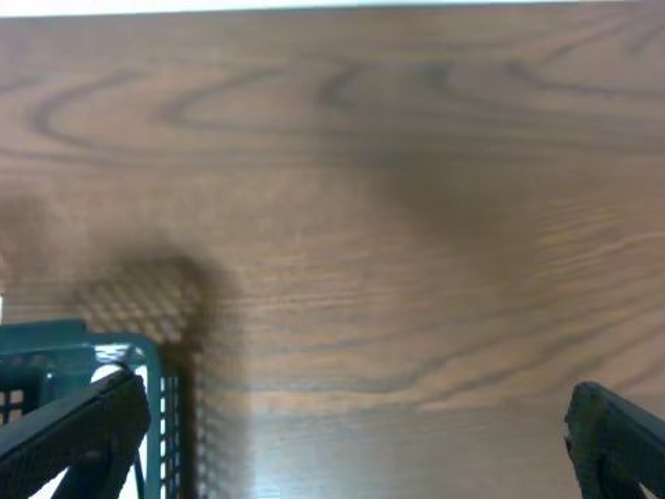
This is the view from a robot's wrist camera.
Which sits in front relative to the camera, point column 209, row 139 or the green container at column 0, row 377? Answer in a sentence.
Between point column 209, row 139 and the green container at column 0, row 377, the one more in the foreground is the green container at column 0, row 377.

What's the camera's distance to point column 621, row 406? Answer in a sentence.
The depth at point column 621, row 406 is 7.6 cm.

Point column 395, row 135 is how far from the camera? Answer in a sentence.
The z-distance from the camera to point column 395, row 135 is 37.6 cm.

Camera-to-point column 572, row 329 range? Answer in a sentence.
The distance from the camera to point column 572, row 329 is 33.5 cm.

Tell me how far into the scene point column 362, row 204 sits, measured from the camera. Answer in a sentence.
The depth of point column 362, row 204 is 36.2 cm.

How far into the scene is point column 549, row 237, counting from the camera? Answer in a sentence.
The distance between the lens and point column 549, row 237 is 35.3 cm.

Tell me the distance from the viewpoint to point column 193, row 97. Answer in a sentence.
The range from the camera to point column 193, row 97 is 38.8 cm.

